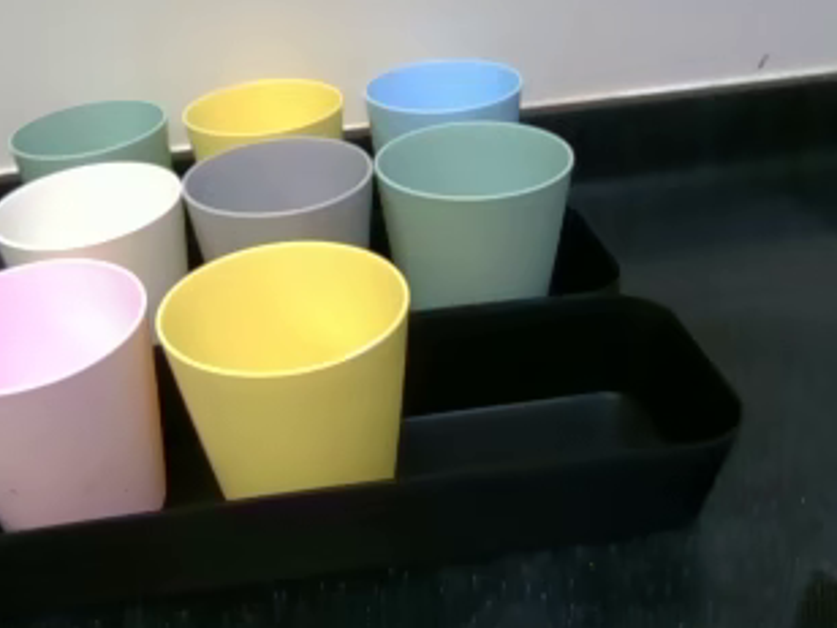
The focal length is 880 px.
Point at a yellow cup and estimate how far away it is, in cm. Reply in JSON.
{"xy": [281, 319], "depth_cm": 30.0}
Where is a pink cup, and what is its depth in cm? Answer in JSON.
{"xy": [28, 346], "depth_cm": 29.8}
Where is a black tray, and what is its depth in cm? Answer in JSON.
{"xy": [572, 400], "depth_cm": 34.4}
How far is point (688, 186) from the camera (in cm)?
49.8
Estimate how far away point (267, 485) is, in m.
0.264
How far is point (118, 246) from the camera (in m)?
0.326
